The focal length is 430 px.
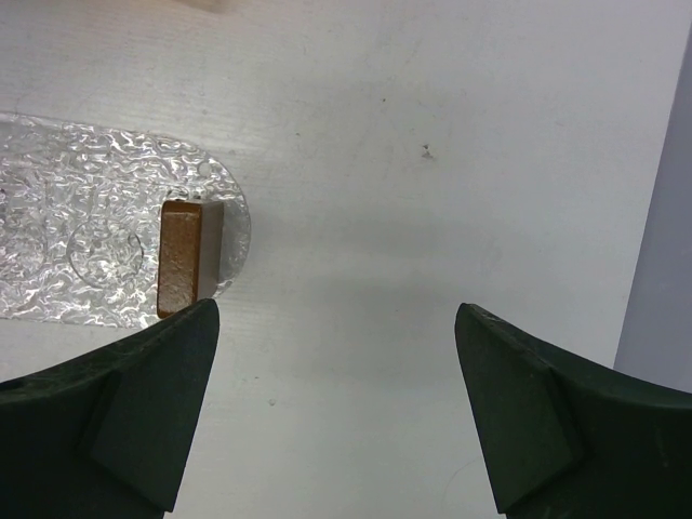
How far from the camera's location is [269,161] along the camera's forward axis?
0.925 ft

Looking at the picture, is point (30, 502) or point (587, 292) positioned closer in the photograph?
point (30, 502)

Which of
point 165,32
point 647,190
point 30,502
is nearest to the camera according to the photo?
point 30,502

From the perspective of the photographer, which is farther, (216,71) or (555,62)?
(555,62)

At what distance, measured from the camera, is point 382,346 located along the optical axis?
0.313 metres

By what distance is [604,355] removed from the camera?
33.9 cm

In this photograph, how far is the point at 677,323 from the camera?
34.8 cm

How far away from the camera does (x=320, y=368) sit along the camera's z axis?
1.016 ft

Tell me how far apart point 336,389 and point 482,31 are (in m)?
0.271

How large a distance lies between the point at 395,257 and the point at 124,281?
184 mm

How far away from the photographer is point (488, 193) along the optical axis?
0.306 metres

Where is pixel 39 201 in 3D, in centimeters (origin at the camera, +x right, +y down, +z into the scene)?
(-19.3, -3.6, 26.6)

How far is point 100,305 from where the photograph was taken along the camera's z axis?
281mm

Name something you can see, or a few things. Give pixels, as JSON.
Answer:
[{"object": "bubbly clear oval mat", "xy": [76, 234]}]

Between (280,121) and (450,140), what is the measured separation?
0.117 meters

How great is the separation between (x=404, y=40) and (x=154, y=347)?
26.0 cm

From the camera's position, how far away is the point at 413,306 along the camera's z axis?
0.312m

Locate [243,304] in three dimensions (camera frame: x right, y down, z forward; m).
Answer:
(-0.069, 0.032, 0.295)
